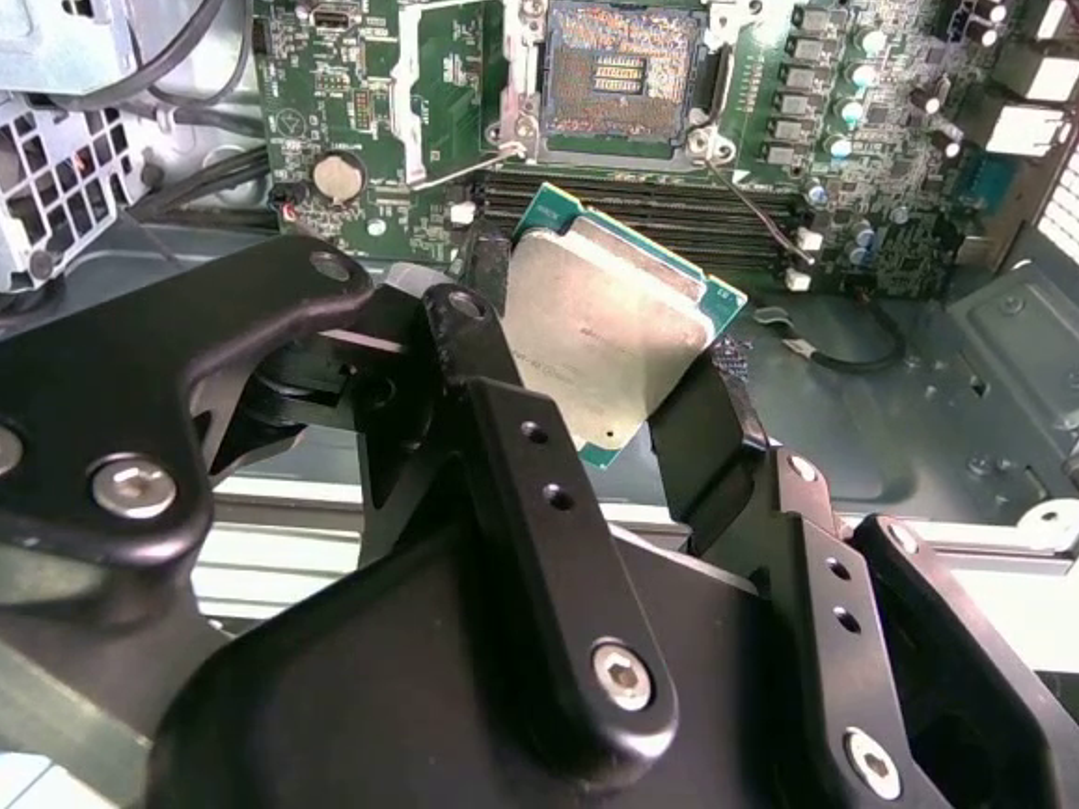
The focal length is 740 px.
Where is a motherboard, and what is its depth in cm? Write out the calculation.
Position in the image: (852, 81)
Edges: (265, 106), (1072, 106)
Apparent span = 1072 − 265 = 807 px
True span ≈ 30.6 cm
Distance = focal length × true span ÷ apparent span = 740 × 30.6 ÷ 807 = 28.1 cm
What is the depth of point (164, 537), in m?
0.06
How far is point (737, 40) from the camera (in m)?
0.28
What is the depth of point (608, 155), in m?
0.30
